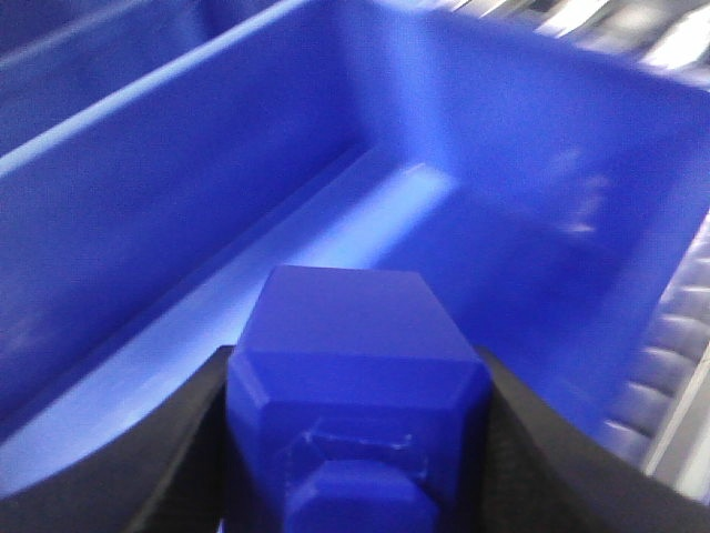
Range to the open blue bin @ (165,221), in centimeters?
42.4

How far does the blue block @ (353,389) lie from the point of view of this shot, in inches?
3.5

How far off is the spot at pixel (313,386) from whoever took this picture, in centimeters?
8.7

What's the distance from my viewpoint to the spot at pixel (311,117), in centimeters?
49.2

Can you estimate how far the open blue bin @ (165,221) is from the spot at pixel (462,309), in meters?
0.239

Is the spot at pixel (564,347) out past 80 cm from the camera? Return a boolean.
false

